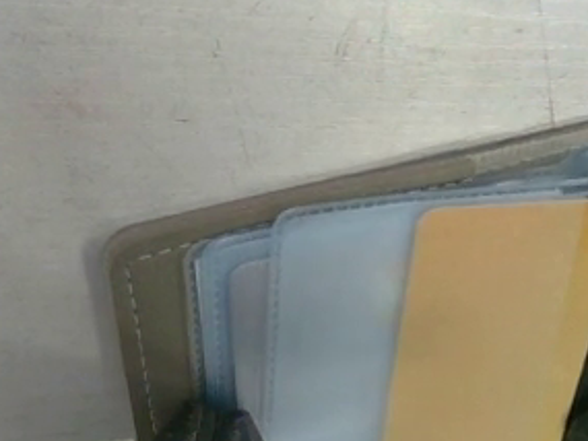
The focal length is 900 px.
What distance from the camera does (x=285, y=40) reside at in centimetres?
12.1

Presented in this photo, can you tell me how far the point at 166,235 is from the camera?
0.421 ft

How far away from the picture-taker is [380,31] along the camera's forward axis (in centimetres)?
12.6

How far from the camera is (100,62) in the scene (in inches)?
4.42

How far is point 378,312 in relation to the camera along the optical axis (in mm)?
145

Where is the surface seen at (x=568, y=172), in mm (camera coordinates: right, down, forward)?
(43, -7, 146)

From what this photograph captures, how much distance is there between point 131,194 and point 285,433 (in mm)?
54

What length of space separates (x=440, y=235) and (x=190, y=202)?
0.132 ft

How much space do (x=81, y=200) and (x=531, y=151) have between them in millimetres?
72

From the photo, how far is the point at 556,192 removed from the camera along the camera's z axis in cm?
14.4

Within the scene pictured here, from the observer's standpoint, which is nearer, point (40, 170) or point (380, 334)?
point (40, 170)

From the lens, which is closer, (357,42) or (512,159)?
(357,42)

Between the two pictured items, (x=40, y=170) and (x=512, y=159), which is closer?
(x=40, y=170)

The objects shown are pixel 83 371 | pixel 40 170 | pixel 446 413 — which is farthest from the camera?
pixel 446 413

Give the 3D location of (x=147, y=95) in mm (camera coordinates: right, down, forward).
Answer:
(-19, -16, 117)

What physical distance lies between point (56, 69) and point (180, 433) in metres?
0.052

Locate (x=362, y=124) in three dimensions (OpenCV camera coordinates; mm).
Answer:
(10, -14, 133)

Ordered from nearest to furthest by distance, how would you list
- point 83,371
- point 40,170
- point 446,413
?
point 40,170, point 83,371, point 446,413

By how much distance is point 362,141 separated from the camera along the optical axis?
0.440 ft

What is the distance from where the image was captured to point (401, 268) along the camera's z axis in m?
0.143

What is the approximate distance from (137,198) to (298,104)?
0.026 m

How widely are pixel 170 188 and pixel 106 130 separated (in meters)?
0.013

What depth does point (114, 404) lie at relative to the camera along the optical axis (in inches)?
5.59
